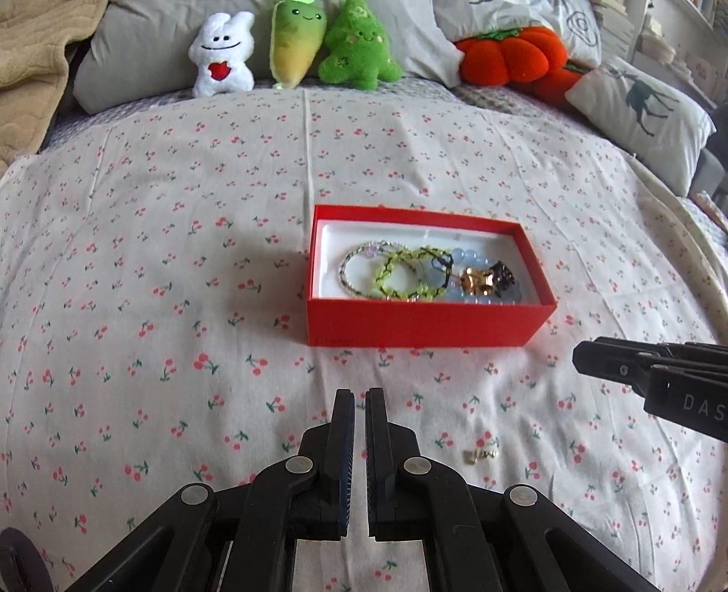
I'd like the distance from the camera to the red box at x=427, y=326. Measure in centimetres. Format: JSON
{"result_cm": 22.6}
Tell me which of point x=231, y=472 and point x=336, y=249 sits nearer to the lens. Format: JSON
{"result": "point x=231, y=472"}
What's the range from the camera to point x=557, y=108, in centimetres? Format: JSON
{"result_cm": 65.9}
From this vantage point, how far off is point x=628, y=449, in centimetres? Format: JSON
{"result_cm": 19.4}
